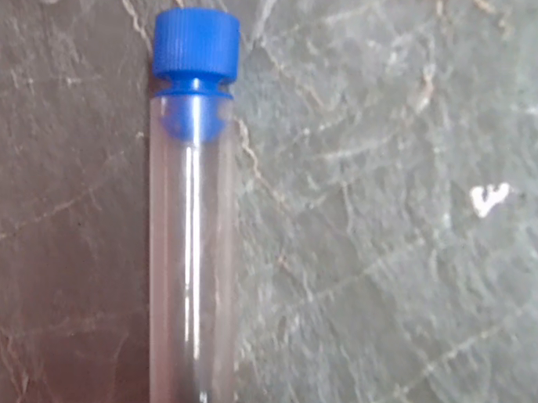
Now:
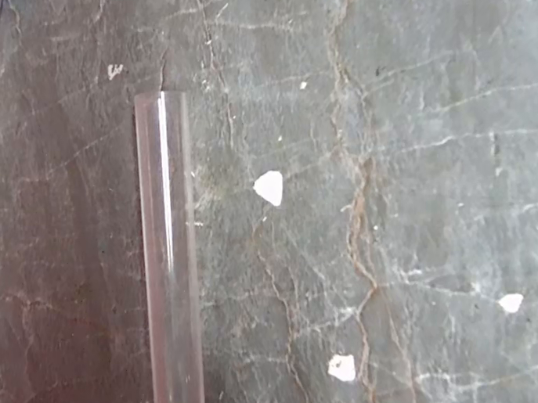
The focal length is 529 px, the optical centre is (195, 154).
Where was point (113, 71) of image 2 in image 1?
[483, 190]
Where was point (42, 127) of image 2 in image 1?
[337, 322]
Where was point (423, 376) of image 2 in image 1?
out of view
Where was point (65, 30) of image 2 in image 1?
[353, 139]
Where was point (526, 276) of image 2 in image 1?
out of view
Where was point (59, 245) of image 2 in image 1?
out of view
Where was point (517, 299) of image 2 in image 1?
out of view
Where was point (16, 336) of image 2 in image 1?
out of view
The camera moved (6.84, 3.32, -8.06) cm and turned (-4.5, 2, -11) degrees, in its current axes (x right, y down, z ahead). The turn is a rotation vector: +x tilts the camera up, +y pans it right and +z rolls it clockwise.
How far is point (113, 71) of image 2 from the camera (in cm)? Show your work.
Same point in image 1: (483, 190)
Lens distortion: small
Without the rotation = (483, 190) rotated by (4.5, -2, 11) degrees = (450, 200)
Disparity in x = 450 − 113 = 337 px
Pixels from centre = 450 − 195 = 255 px
Depth = (focal length × move right − pixels from centre × move ahead) / disparity = (529 × 6.84 − 255 × (-8.06)) / 337 = (3618.36 − (-2055.3)) / 337 = 5673.66 / 337 = 16.8 cm
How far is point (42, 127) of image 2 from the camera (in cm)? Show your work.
Same point in image 1: (337, 322)
Lens distortion: small, but non-square pixels can throw off triangulation
Depth by eye ≈ 17.8 cm
